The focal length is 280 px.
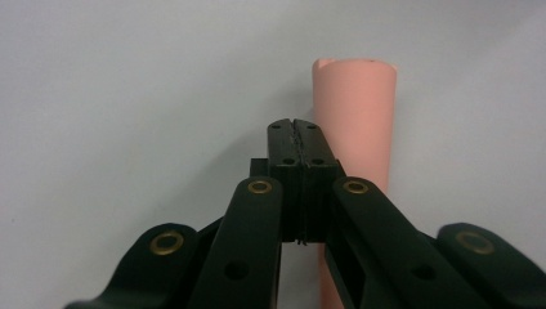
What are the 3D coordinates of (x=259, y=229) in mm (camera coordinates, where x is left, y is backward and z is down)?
(3, -61, 16)

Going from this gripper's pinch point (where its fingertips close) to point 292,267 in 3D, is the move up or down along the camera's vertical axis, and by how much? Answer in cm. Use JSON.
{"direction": "down", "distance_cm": 4.7}

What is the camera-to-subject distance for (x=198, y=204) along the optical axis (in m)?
0.127

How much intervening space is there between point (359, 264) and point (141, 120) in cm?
11.9

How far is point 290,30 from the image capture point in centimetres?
13.8

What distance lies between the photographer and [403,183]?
0.123 meters

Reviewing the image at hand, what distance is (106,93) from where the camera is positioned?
0.457ft

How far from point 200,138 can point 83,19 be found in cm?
9.3

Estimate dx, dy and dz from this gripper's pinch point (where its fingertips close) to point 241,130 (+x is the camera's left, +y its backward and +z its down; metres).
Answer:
(0.025, -0.020, -0.013)

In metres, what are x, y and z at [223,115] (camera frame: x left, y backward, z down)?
(0.024, -0.133, -0.019)

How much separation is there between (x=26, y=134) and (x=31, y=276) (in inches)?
2.67

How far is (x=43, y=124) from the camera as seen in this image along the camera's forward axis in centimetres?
13.9

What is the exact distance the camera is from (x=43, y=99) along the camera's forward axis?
0.141 m

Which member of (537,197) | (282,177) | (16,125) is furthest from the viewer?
(16,125)

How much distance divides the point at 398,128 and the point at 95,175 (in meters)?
0.143

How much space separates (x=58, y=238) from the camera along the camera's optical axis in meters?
0.129

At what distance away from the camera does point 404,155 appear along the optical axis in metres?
0.125

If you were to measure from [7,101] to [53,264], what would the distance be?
3.42 inches

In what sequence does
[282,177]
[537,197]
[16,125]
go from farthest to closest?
1. [16,125]
2. [537,197]
3. [282,177]

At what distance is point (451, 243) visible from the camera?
0.194ft

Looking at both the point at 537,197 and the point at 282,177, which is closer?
the point at 282,177

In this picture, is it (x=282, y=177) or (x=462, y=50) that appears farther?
(x=462, y=50)

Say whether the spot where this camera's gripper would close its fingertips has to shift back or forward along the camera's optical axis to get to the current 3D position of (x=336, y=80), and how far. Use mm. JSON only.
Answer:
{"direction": "back", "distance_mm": 20}

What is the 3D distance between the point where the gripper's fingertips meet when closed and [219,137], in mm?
42

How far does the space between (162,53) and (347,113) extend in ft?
0.331

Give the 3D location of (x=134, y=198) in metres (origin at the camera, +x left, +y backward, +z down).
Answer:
(0.065, -0.130, 0.021)

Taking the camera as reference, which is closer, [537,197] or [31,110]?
[537,197]
